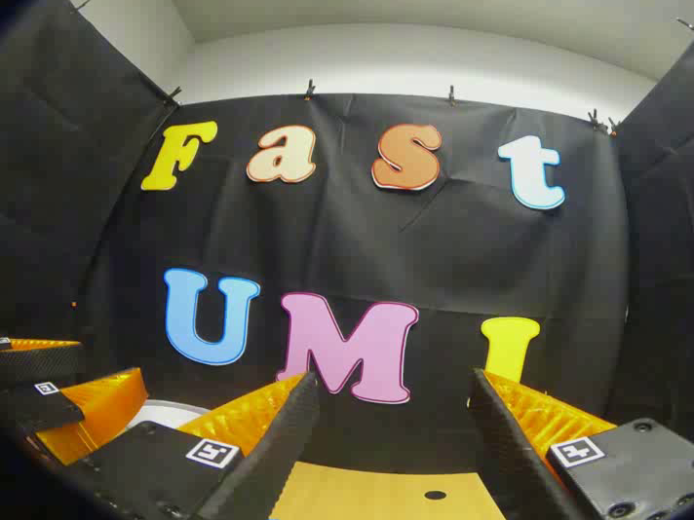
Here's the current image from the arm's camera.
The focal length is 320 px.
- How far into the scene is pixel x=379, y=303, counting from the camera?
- 74.7 cm.
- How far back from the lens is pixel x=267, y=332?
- 77.3 cm.
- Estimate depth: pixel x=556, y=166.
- 72.8 cm.
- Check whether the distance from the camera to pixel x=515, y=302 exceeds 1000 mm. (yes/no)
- No.
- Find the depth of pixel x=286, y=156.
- 86.8 cm.
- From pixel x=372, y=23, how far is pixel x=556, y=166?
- 168.5 cm.
